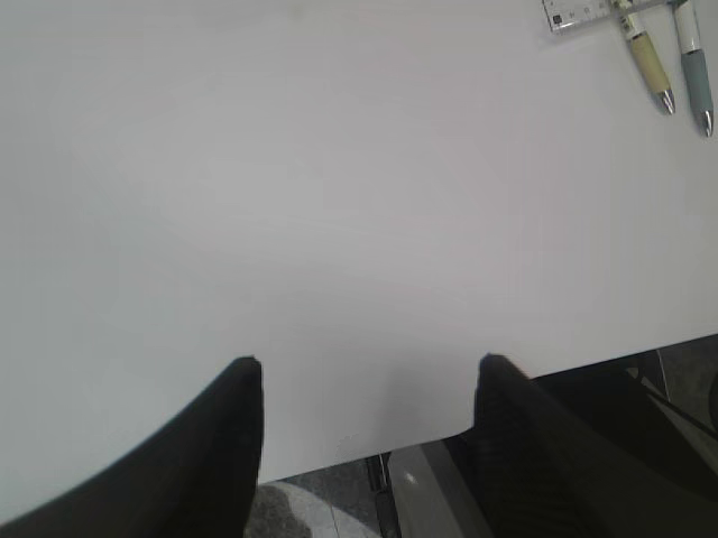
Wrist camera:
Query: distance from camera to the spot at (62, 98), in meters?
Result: 0.341 m
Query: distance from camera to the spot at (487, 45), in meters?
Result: 0.355 m
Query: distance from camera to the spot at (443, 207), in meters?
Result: 0.354 m
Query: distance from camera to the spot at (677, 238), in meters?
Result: 0.363 m
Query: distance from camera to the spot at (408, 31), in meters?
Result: 0.352 m
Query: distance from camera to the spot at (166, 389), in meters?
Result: 0.346 m
